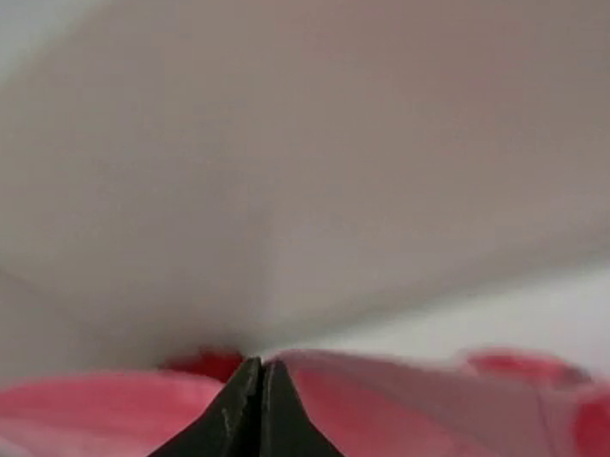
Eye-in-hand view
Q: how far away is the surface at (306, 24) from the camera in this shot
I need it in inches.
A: 23.1 in
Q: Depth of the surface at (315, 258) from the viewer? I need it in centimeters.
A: 82.9 cm
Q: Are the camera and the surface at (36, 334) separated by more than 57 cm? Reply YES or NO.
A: YES
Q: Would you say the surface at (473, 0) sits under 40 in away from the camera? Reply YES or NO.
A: YES
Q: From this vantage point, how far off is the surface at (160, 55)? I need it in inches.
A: 24.9 in
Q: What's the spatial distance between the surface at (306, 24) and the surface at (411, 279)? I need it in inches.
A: 14.5 in
